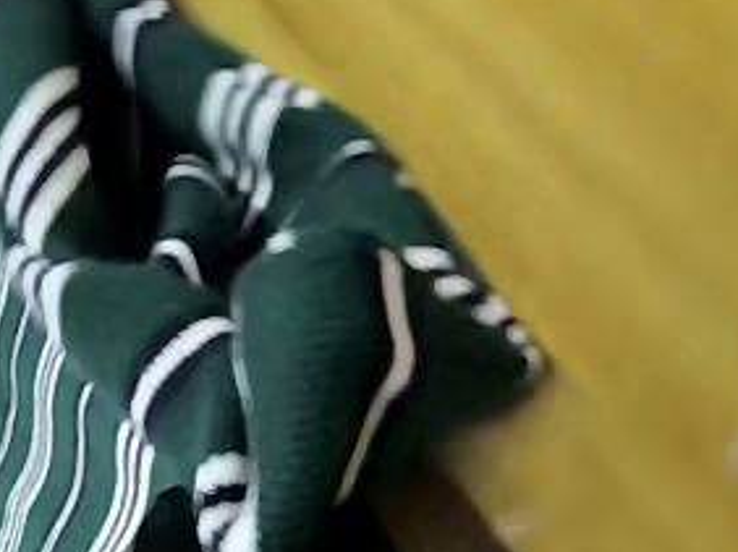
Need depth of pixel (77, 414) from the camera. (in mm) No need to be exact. 140 mm
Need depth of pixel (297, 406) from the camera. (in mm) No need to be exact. 70 mm
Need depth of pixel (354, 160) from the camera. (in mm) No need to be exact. 94 mm
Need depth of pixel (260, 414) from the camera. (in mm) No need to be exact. 71 mm
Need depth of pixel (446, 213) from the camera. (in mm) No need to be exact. 89 mm
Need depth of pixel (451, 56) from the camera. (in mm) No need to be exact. 96 mm
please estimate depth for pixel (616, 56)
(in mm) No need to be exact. 85 mm
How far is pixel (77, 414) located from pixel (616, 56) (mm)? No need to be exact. 105 mm
